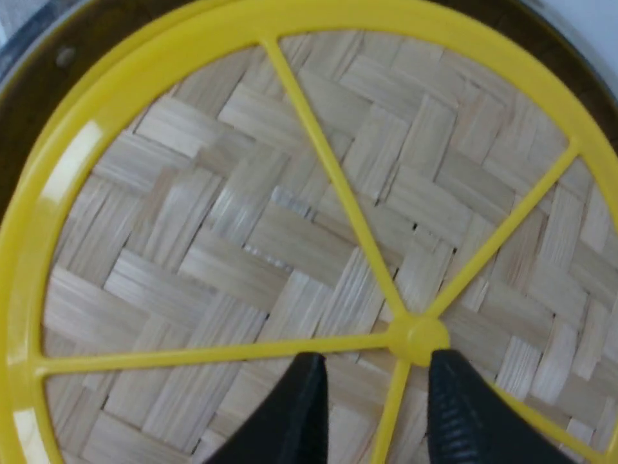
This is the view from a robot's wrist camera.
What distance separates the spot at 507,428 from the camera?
~0.082 m
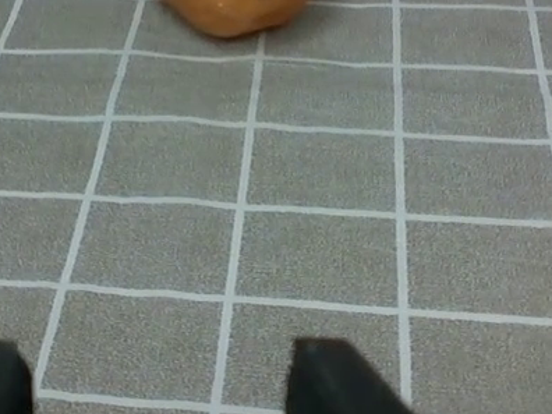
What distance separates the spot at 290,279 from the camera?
~0.339 m
